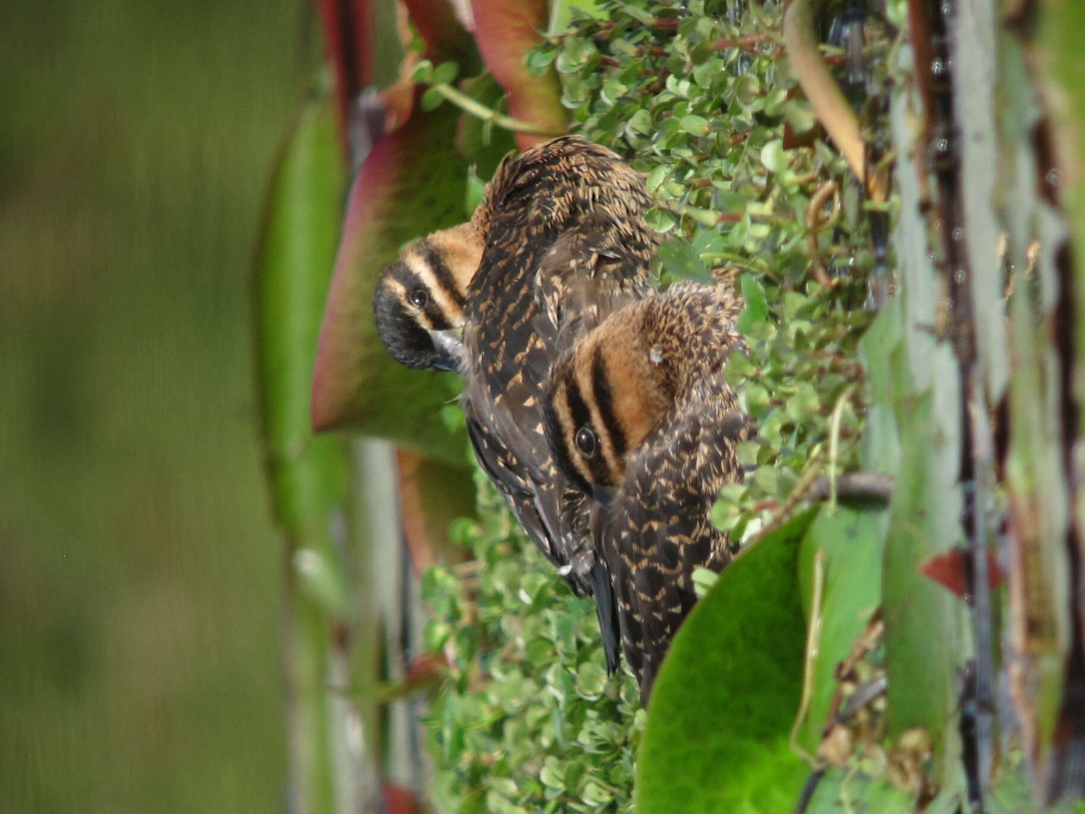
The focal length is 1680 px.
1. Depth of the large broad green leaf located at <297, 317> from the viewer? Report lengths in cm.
Approx. 80.2 centimetres.
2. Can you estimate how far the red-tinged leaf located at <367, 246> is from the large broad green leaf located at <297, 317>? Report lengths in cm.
Approx. 4.8 centimetres.
